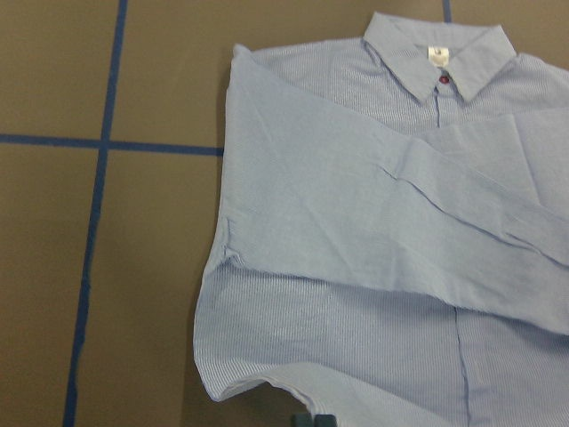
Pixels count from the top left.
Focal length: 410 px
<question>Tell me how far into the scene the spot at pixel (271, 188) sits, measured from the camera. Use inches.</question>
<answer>The camera is 17.1in from the spot at pixel (271, 188).</answer>
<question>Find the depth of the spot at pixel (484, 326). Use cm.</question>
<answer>Roughly 42.9cm.</answer>
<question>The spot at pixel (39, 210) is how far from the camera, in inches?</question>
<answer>That's 16.1in.</answer>
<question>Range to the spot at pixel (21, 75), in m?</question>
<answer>Around 0.443m.</answer>
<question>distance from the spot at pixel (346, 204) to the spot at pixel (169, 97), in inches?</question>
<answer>That's roughly 8.9in.</answer>
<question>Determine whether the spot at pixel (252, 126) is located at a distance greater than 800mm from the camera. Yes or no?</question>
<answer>No.</answer>
